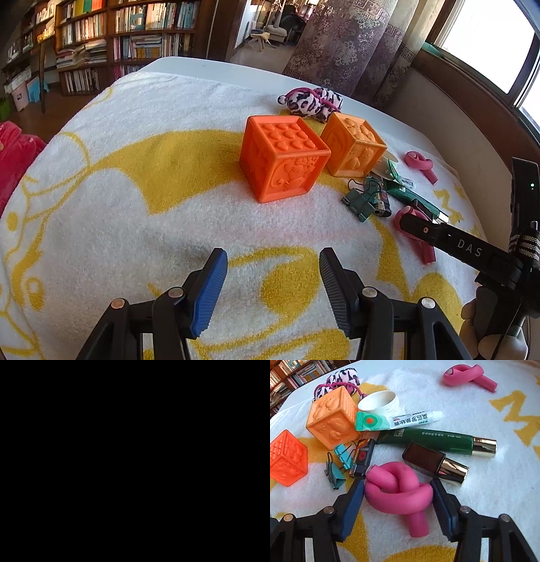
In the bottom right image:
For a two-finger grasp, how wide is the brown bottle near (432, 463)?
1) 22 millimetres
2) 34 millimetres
1) 22 millimetres
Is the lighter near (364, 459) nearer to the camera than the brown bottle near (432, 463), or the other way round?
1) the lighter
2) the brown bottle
2) the brown bottle
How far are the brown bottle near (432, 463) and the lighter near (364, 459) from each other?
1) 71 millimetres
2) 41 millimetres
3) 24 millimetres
1) 71 millimetres
